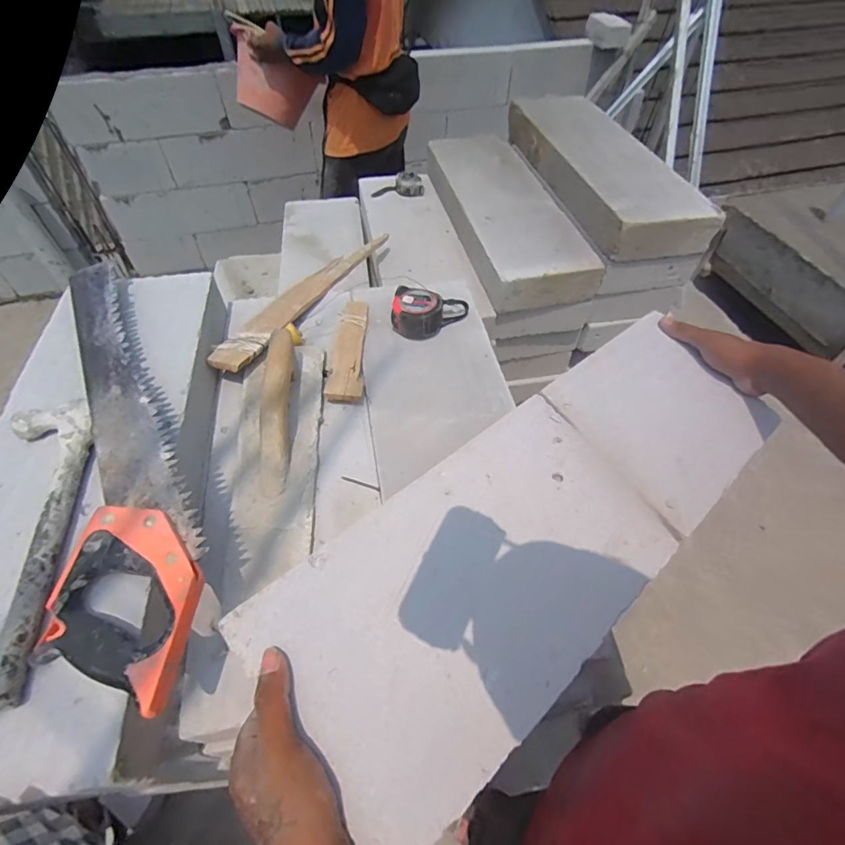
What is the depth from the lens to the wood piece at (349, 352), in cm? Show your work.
Opposite edges: (350, 301), (343, 403)
Actual size across the view ≈ 14.8 cm
Apparent size = sqrt((350 - 343)^2 + (403 - 301)^2) = 102 px
Focal length ≈ 460 px
Distance from the camera = focal length * actual size / apparent size = 460 * 14.8 / 102 = 66.7 cm
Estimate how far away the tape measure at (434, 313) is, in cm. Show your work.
Opposite edges: (390, 313), (468, 313)
Actual size across the view ≈ 11.8 cm
Apparent size = 468 - 390 = 78 px
Distance from the camera = focal length * actual size / apparent size = 460 * 11.8 / 78 = 69.6 cm
